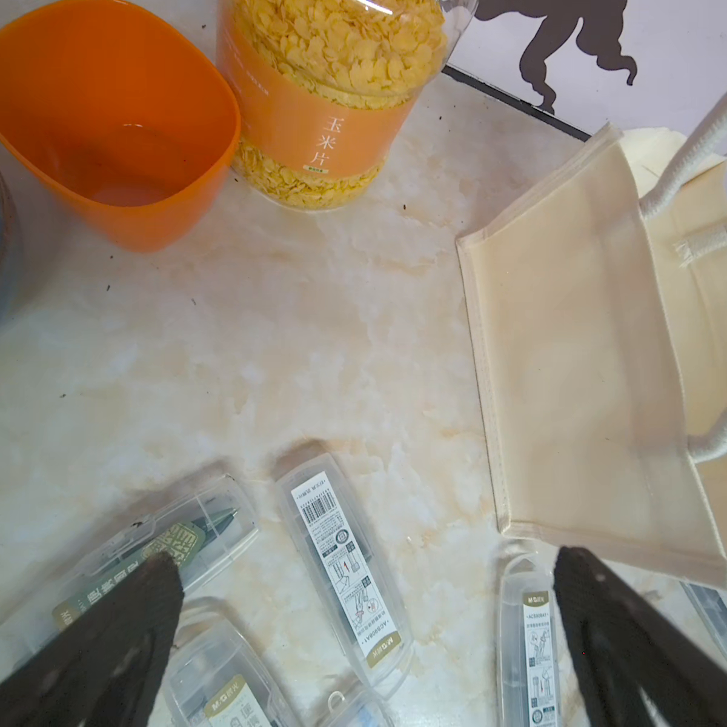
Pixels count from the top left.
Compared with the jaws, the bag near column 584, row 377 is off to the right.
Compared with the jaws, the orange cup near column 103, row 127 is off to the left.
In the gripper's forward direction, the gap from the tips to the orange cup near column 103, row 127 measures 24.3 cm.
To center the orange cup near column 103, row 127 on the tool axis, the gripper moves 17.3 cm to the left and 8.9 cm up.
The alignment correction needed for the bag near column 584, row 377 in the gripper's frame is 14.3 cm to the right and 4.5 cm down.
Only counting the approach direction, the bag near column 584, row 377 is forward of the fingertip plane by 16.4 cm.
